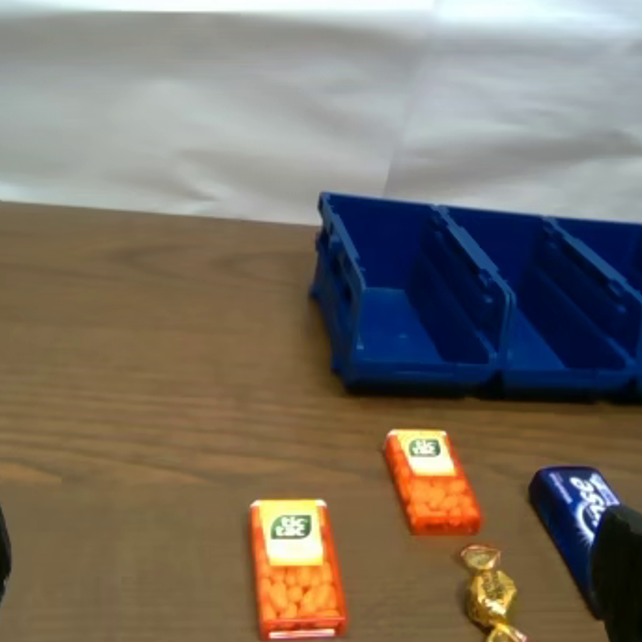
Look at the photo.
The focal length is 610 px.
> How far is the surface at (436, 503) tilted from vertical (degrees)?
82 degrees
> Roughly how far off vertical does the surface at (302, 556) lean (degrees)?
85 degrees
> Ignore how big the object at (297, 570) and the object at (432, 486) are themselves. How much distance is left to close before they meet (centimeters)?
4.6 cm
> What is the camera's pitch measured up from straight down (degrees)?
58 degrees
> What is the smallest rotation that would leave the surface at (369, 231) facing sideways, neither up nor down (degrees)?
4 degrees
